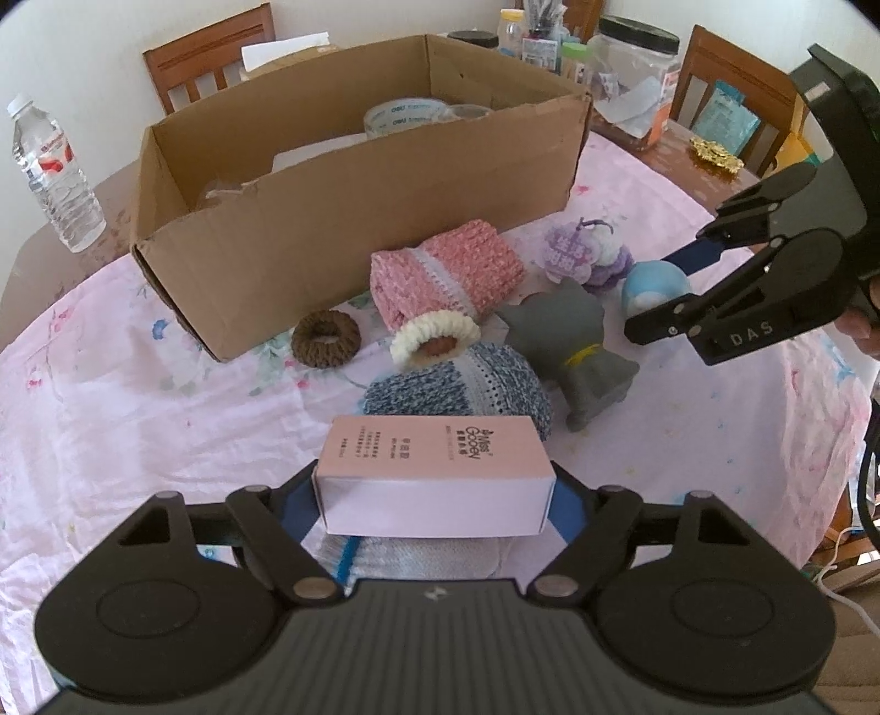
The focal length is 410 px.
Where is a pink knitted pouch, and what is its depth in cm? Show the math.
Position in the image: (466, 269)
Opposite edges: (376, 304), (518, 256)
Apparent span = √((518 − 376)² + (304 − 256)²) = 150 px
Physical span ≈ 8.9 cm
Depth = focal length × physical span / apparent span = 410 × 8.9 / 150 = 24.3 cm
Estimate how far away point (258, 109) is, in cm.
29.3
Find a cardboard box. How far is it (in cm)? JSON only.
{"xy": [240, 269], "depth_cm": 19.1}
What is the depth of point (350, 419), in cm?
15.4
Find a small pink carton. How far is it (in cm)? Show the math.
Position in the image: (405, 477)
Opposite edges: (312, 476), (555, 477)
Apparent span = √((555 − 312)² + (477 − 476)²) = 243 px
Physical span ≈ 8.0 cm
Depth = focal length × physical span / apparent span = 410 × 8.0 / 243 = 13.5 cm
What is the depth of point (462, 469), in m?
0.131
